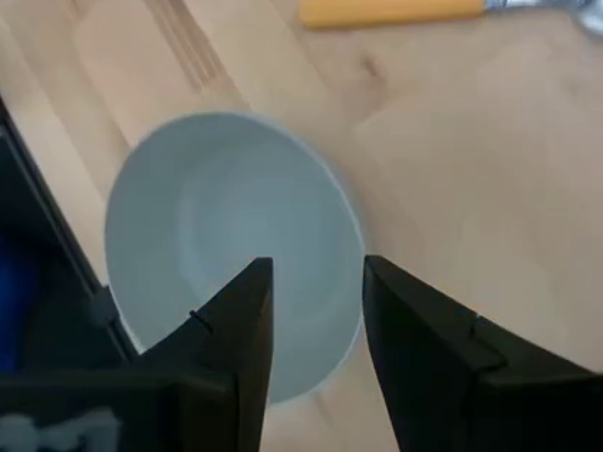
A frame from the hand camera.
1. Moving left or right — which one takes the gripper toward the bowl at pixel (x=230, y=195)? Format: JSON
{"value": "left"}
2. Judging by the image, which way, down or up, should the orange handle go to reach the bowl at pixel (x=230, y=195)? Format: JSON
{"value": "down"}
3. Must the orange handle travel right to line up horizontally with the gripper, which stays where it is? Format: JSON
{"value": false}
